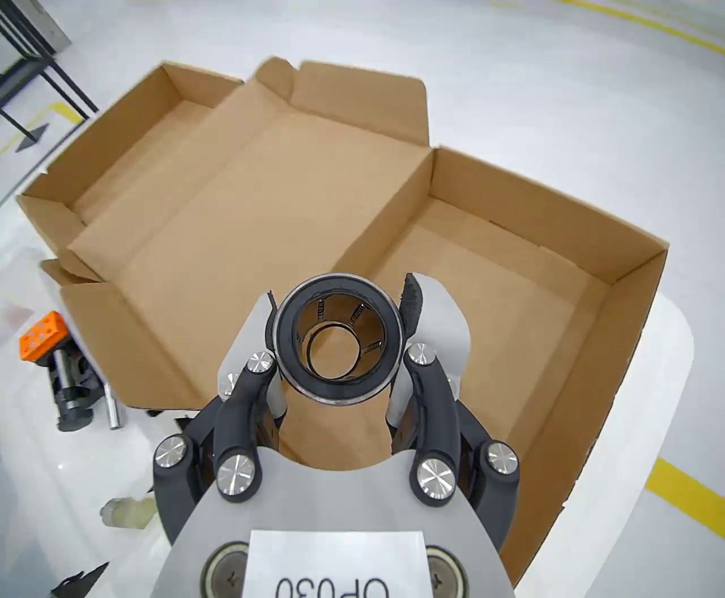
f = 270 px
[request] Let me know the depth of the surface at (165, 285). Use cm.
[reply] 26.4 centimetres
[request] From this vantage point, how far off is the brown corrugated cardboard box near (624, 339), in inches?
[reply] 7.0 inches
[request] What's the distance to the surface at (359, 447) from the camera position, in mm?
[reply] 232 millimetres
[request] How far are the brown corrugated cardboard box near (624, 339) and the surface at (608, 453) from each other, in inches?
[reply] 3.9 inches
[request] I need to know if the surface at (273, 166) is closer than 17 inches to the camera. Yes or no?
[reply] Yes
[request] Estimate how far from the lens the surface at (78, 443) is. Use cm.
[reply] 27.3 centimetres
